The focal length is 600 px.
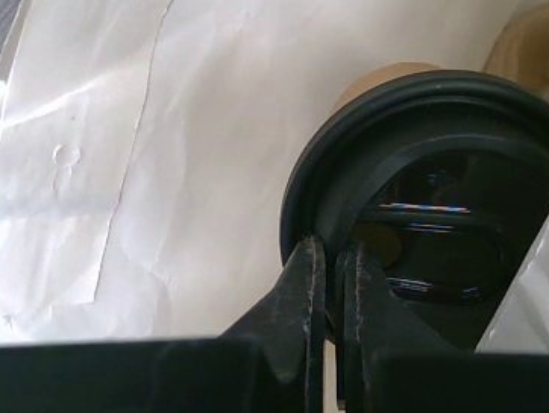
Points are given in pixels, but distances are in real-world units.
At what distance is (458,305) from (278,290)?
0.066m

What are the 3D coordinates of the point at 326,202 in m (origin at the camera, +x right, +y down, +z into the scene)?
(0.013, -0.001, 0.143)

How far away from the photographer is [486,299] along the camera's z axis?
152 mm

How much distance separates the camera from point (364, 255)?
0.437 feet

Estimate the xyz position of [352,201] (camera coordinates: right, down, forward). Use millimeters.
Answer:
(18, -1, 135)

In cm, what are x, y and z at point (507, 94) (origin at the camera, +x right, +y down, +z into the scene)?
(5.6, -2.7, 13.8)

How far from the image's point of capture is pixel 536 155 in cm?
13.7

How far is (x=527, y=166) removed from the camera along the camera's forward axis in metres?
0.138

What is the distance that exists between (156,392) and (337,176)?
108 mm

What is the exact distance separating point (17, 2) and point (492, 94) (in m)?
0.236

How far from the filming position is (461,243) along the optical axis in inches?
5.81

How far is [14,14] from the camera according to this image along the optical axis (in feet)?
0.947

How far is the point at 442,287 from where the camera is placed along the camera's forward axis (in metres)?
0.154

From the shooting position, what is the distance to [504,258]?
5.83 inches

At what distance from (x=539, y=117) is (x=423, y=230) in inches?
1.57

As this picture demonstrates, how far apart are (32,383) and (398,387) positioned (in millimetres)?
23

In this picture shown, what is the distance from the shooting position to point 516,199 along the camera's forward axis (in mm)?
143

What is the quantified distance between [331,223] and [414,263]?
0.029m
